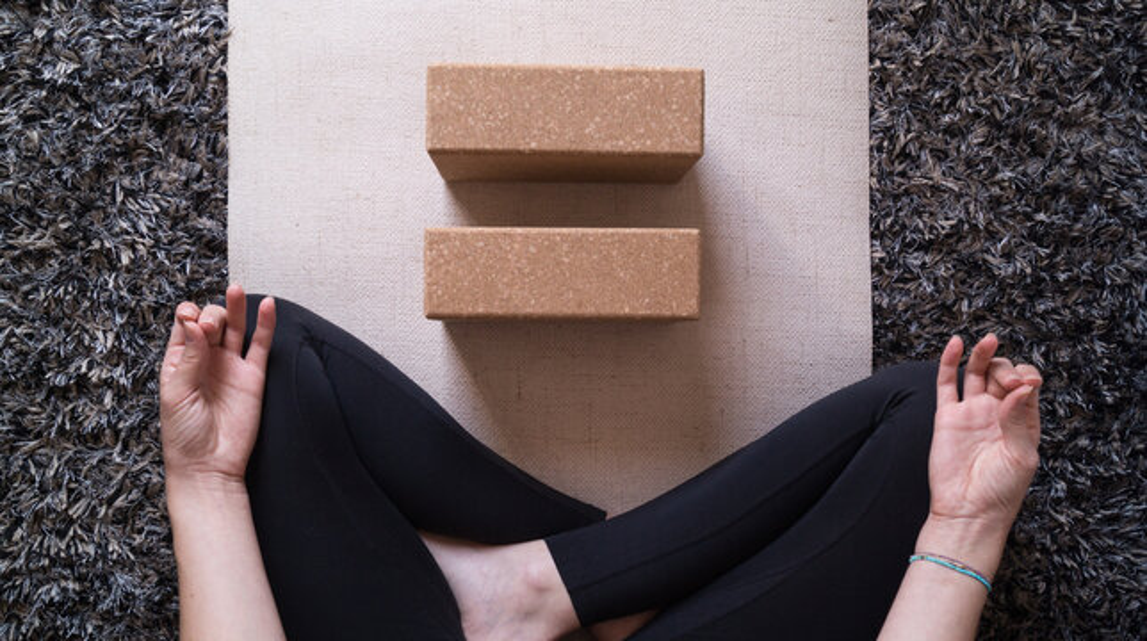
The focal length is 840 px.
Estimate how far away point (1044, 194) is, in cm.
80.1
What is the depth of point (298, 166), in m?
0.789
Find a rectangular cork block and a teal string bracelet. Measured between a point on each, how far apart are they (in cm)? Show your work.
Rectangular cork block: pixel (561, 121), depth ≈ 67.8 cm
Teal string bracelet: pixel (951, 567), depth ≈ 64.3 cm
Difference across the image ≈ 46.2 cm
Depth difference = 67.8 − 64.3 = 3.5 cm
Straight-line distance = √(difference across the image² + depth difference²) = √(46.2² + 3.5²) = 46.3 cm
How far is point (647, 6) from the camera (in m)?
0.799
